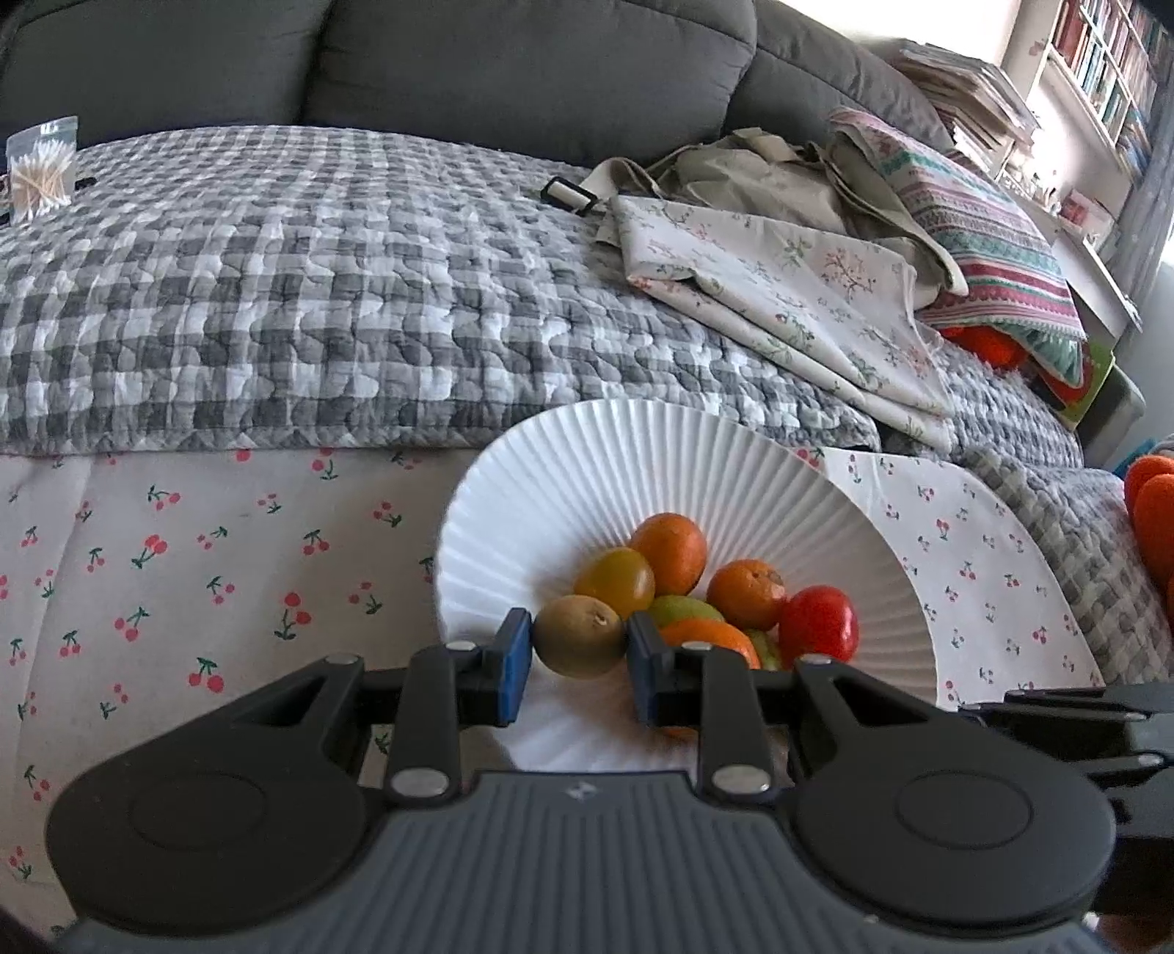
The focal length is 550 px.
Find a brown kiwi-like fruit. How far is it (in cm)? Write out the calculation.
Position in the image: (577, 634)
Endpoints: (578, 595), (578, 678)
Apparent size = 678 - 595 = 83 px
Actual size: about 2.2 cm
Distance from the camera = focal length * actual size / apparent size = 550 * 2.2 / 83 = 14.6 cm
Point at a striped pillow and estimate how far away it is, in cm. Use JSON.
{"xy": [1012, 273], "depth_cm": 44.7}
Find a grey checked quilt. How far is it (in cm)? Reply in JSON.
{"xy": [242, 286], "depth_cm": 21.8}
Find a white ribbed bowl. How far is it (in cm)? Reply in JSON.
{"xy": [569, 481], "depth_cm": 23.1}
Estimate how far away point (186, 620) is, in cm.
16.2
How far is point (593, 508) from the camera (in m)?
0.234
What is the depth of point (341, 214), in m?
0.280
